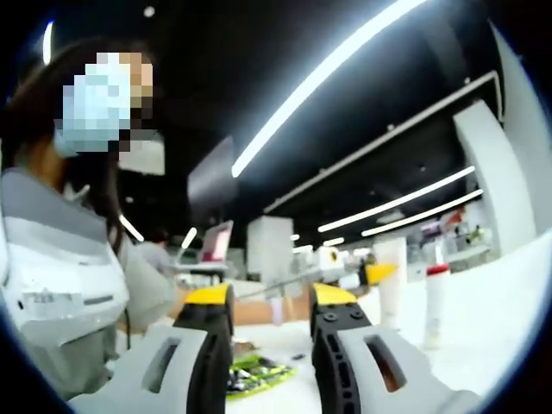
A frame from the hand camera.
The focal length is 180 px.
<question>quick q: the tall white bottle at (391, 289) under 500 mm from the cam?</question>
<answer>yes</answer>
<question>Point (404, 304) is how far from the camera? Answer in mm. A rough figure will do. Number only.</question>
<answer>411</answer>
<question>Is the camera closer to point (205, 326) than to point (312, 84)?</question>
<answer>yes</answer>
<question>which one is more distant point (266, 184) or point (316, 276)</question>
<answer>point (266, 184)</answer>
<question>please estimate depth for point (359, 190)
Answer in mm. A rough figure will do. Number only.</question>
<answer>3976</answer>
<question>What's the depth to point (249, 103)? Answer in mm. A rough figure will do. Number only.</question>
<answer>2095</answer>
